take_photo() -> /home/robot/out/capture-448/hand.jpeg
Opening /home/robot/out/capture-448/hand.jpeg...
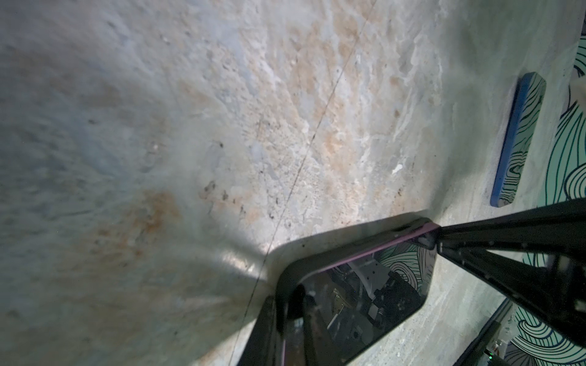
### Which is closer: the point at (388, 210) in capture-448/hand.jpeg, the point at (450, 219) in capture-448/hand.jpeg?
The point at (388, 210) in capture-448/hand.jpeg.

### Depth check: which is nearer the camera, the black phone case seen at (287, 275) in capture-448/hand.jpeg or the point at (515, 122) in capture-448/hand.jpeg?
The black phone case seen at (287, 275) in capture-448/hand.jpeg.

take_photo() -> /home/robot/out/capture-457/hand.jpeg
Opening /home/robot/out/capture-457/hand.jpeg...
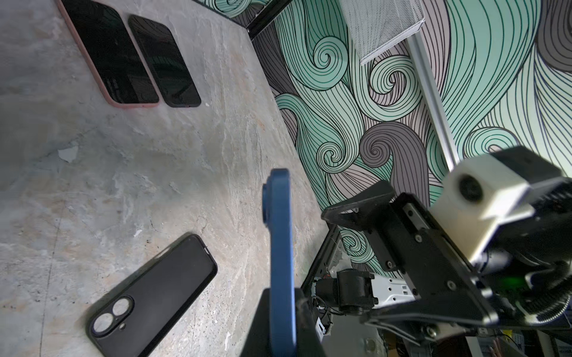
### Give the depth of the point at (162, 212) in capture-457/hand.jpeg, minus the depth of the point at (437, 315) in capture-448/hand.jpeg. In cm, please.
6.6cm.

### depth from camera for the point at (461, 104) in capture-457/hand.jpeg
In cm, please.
Around 53.5cm.

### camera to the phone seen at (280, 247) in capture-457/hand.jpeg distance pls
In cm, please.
Around 6.8cm.

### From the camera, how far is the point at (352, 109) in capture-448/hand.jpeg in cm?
Around 10.5cm.

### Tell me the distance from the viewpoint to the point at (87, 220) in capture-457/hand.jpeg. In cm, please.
Around 22.6cm.

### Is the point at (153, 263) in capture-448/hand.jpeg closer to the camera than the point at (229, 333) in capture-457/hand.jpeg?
Yes.

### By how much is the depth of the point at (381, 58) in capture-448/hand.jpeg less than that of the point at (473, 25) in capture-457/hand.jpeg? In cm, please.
37.4cm.

